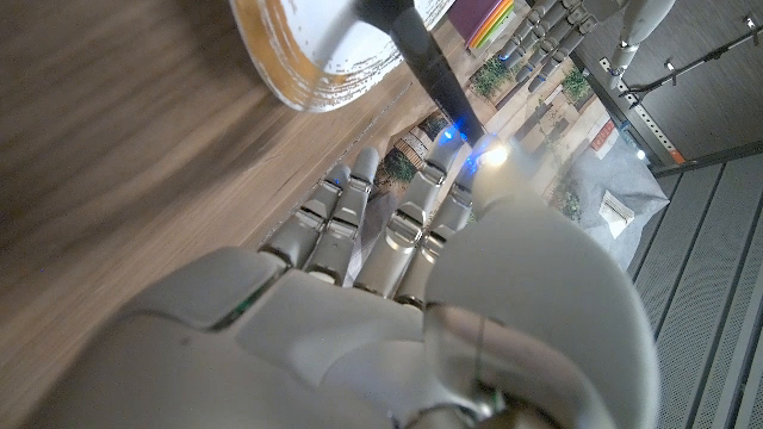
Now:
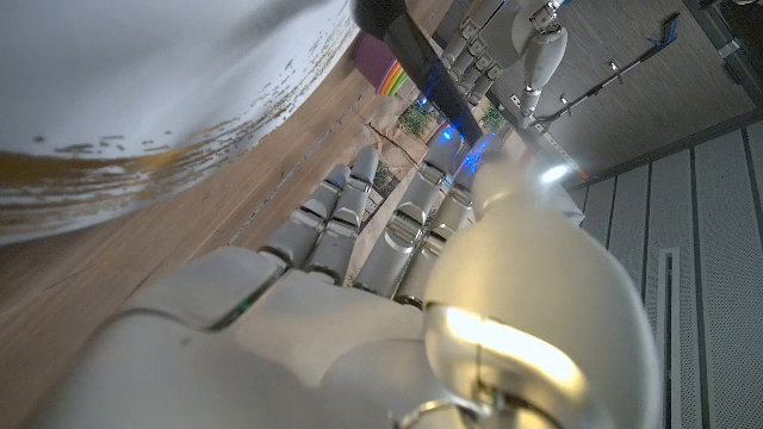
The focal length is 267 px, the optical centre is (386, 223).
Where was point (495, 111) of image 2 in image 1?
[578, 75]
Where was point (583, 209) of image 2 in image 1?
[670, 197]
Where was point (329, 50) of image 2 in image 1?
[441, 3]
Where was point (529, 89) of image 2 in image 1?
[625, 45]
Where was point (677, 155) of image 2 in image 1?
out of view
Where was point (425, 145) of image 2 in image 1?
[494, 108]
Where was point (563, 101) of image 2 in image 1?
[668, 67]
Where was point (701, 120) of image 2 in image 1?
out of view
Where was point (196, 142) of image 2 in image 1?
[354, 69]
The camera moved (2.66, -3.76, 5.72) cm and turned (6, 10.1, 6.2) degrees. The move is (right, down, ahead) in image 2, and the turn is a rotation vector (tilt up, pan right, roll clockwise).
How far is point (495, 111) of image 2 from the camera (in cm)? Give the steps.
In image 1: (578, 75)
Lens distortion: small, but non-square pixels can throw off triangulation
Depth ≈ 102.2 cm
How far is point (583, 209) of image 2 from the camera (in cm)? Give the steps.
In image 1: (670, 197)
Lens distortion: small
Without the rotation = (670, 197) rotated by (-6, -10.1, -6.2) degrees = (581, 203)
Parallax in y = 203 - 209 = -6 px, too small to triangulate
Depth ≈ 207.7 cm
